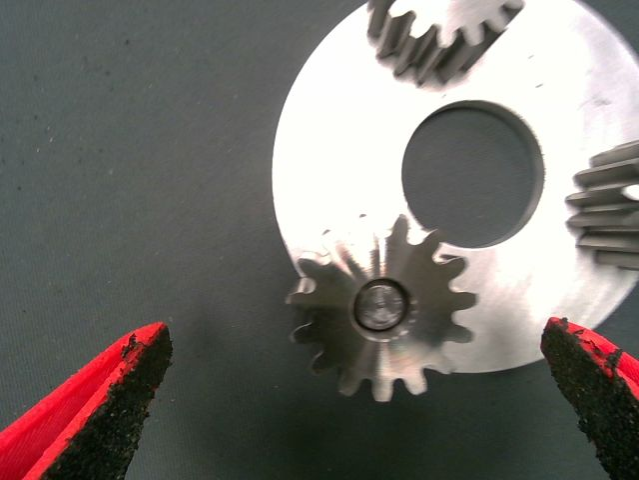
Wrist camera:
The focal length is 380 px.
The round silver plate at (329, 170) vs the larger gear at (384, 305): is the first one nearer the camera? Return JSON.
Answer: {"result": false}
Distance of pixel (224, 316) from the lens? (in meters) Return JSON.
Answer: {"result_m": 0.137}
How far does pixel (323, 315) lie from the point of view of this shot? (in meters) Return JSON.
Answer: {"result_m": 0.098}
What is the depth value of pixel (235, 338)? (in meters) Return JSON.
Answer: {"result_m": 0.137}
Please tell me the depth of pixel (82, 20) as seen from the camera. (in meters) Return JSON.
Answer: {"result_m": 0.135}
how far the round silver plate at (329, 170) from pixel (510, 343)
(in meters) Return JSON.
Answer: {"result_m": 0.087}
Quick one: depth of pixel (510, 343)? (in meters) Return JSON.
Answer: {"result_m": 0.134}
